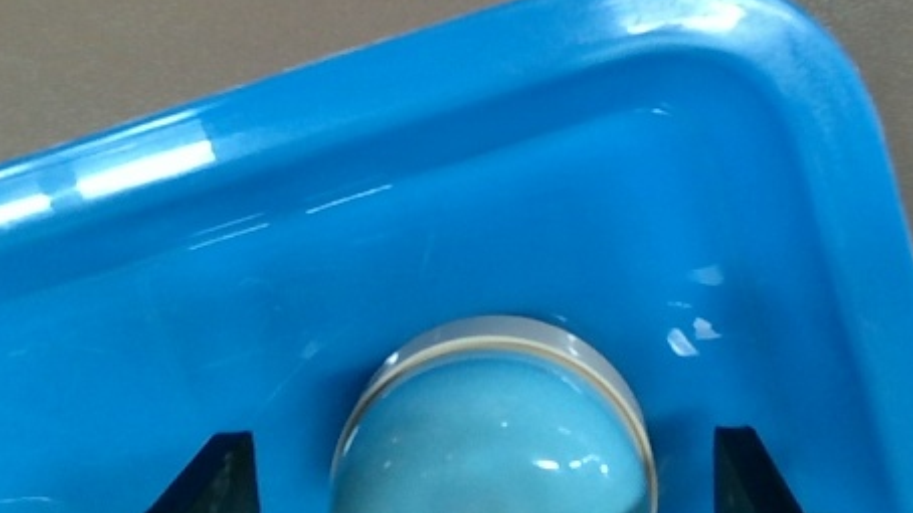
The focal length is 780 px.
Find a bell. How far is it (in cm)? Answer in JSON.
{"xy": [491, 461], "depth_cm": 12.8}
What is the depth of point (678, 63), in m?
0.13
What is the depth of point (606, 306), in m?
0.16
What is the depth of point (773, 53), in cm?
12.5
